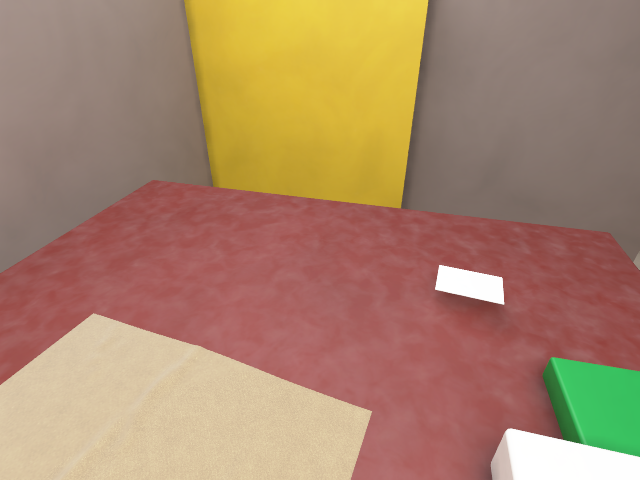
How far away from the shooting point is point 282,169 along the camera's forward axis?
1867mm

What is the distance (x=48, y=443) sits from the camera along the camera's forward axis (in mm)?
543

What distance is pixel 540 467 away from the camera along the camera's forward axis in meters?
0.432

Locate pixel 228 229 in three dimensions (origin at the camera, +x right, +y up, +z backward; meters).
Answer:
(-0.262, 0.030, -1.070)

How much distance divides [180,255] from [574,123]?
168.0cm

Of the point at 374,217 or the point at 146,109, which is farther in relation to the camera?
the point at 146,109

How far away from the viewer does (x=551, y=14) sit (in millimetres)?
1441

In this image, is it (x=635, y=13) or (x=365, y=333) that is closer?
(x=365, y=333)

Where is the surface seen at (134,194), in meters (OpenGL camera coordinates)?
(-0.628, 0.154, -1.267)

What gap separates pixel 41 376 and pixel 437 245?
899 mm

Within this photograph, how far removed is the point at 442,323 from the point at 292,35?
1331 millimetres

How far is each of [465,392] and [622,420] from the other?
0.206 m

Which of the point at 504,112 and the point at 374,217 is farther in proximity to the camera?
the point at 504,112

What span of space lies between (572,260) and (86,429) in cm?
108.7

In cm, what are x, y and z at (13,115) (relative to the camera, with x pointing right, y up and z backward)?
(-79.7, 32.4, -97.3)

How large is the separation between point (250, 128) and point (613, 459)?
1.713 metres

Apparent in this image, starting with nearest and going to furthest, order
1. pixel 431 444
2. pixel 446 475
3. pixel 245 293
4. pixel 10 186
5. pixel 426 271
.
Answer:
pixel 446 475 < pixel 431 444 < pixel 245 293 < pixel 426 271 < pixel 10 186

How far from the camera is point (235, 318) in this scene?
2.506 feet

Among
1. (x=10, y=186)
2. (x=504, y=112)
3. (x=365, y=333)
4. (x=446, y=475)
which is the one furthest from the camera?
(x=504, y=112)

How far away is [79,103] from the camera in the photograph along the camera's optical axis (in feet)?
3.796

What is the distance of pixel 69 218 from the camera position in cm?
117.8

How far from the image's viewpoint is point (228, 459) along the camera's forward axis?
52.5 cm

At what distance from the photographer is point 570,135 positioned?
5.365 ft
